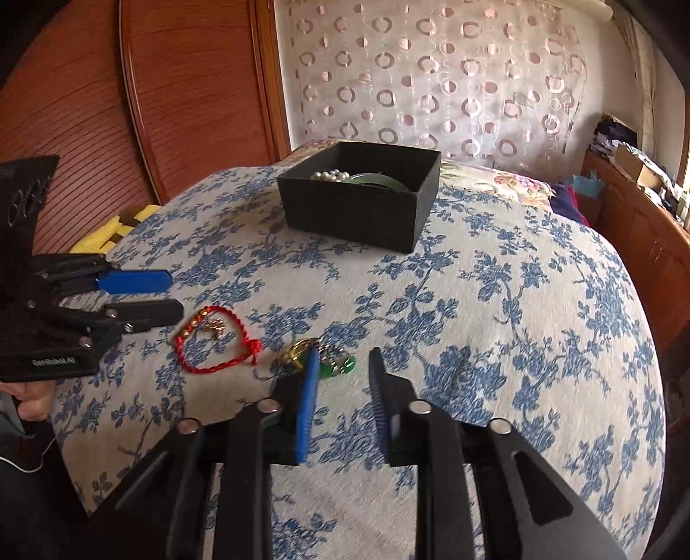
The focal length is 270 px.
The surface at 554,298 is at a depth of 6.6 inches.
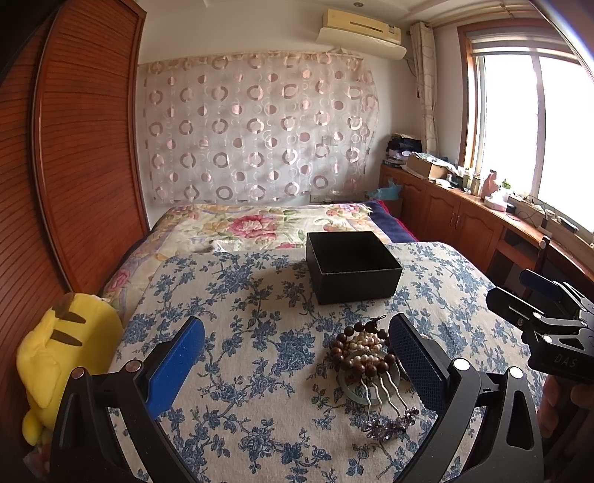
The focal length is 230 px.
The surface at 231,133 is at a depth of 71.7 inches.
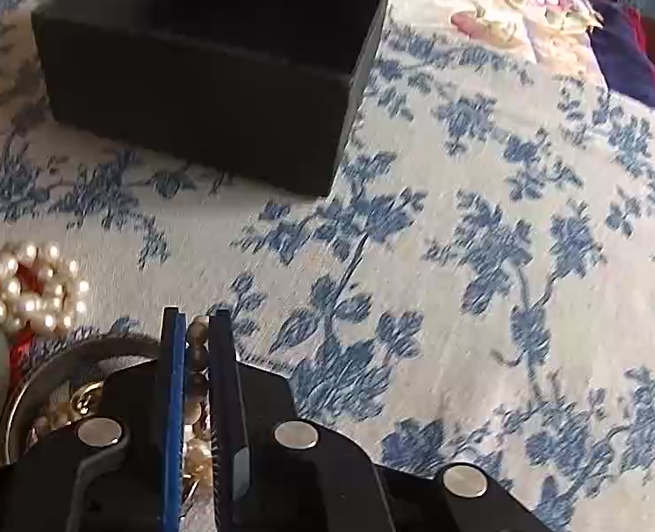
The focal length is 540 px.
The surface at 436,293 is at a depth of 7.7 inches.
